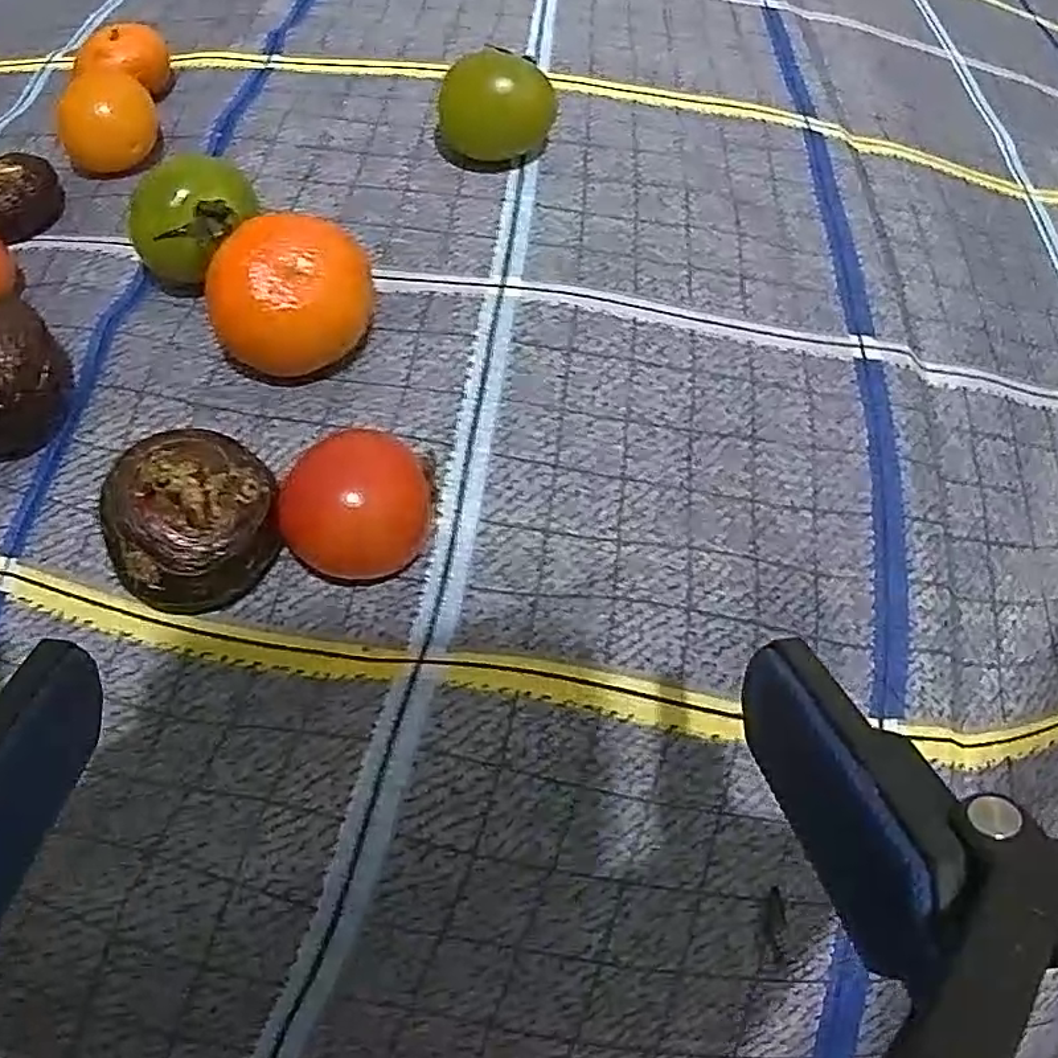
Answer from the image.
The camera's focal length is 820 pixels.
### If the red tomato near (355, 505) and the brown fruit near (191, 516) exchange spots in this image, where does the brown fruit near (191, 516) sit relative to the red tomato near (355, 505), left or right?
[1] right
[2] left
[1] right

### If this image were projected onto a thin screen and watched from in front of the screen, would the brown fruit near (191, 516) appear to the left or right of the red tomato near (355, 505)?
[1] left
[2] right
[1] left

